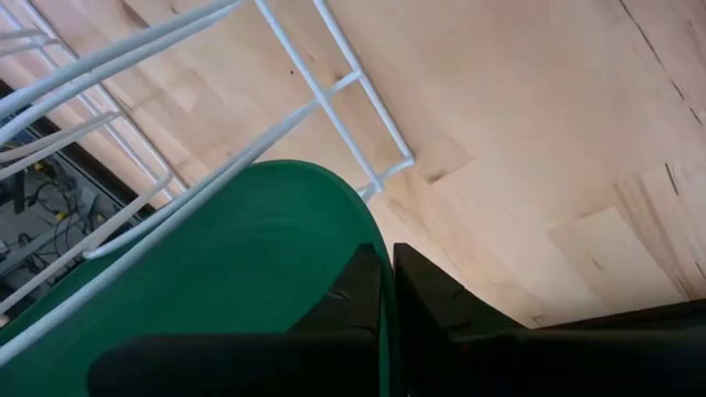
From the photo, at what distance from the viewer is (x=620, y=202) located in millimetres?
211

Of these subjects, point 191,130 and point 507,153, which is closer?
point 507,153

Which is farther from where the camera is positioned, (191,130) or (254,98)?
(191,130)

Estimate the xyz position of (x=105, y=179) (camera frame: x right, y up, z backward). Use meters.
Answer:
(-0.301, 0.028, -0.425)

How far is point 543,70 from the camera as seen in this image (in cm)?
18.8

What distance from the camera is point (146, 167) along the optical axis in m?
0.386

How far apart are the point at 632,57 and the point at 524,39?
0.050 m

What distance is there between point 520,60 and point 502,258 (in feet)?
0.475

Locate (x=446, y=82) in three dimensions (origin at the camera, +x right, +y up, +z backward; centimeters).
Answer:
(5.4, 7.2, -21.2)

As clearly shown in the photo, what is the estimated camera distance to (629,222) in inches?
8.46

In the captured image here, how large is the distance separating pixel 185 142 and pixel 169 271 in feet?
0.672

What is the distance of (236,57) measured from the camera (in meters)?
0.260

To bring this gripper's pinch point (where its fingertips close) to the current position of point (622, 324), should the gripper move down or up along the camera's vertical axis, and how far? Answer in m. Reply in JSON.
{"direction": "down", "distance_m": 0.068}

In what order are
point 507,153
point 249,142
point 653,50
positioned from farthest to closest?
point 249,142 → point 507,153 → point 653,50

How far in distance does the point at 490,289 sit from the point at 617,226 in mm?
106

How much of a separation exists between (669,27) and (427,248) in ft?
0.646

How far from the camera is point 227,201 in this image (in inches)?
6.41

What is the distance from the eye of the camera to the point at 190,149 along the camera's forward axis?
1.119ft

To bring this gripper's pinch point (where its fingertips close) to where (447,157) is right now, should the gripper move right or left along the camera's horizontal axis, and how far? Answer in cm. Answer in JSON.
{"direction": "right", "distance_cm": 5.1}

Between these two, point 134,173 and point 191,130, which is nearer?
point 191,130

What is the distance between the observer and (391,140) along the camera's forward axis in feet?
0.820

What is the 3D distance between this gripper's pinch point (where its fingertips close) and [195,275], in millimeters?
105

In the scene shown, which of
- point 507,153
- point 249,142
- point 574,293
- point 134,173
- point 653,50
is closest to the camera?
point 653,50

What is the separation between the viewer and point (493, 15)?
183 mm

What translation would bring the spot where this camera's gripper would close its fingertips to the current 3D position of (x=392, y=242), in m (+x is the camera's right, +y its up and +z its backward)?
(0.021, -0.015, -0.196)

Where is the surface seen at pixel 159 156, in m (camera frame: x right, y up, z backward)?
(-0.201, 0.047, -0.363)

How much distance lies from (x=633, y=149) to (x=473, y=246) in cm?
12.0
